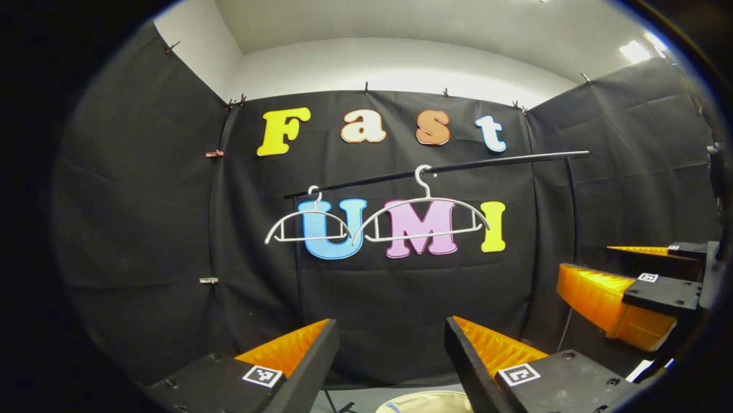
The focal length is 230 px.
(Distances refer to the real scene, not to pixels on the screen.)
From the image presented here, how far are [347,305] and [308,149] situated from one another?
35.33 inches

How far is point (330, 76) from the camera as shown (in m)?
1.511

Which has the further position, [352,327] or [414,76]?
[414,76]

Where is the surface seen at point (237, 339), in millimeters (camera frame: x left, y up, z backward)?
(749, -814, -917)

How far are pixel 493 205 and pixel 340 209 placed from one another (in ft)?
2.544

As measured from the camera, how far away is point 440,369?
2.989ft

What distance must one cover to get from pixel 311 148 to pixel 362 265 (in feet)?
2.318

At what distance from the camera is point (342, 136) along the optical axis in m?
1.155

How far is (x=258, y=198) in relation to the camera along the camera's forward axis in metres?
1.071

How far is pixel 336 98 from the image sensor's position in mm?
1214

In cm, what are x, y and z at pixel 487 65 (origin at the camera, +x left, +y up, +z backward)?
(-104.3, 149.5, -149.2)

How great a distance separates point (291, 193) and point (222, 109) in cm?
83.8

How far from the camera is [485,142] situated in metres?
1.169

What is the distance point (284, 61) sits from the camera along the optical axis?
154.2 centimetres

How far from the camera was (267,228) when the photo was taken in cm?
105.0

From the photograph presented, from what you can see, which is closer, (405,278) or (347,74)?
(405,278)

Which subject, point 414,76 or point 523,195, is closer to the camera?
point 523,195
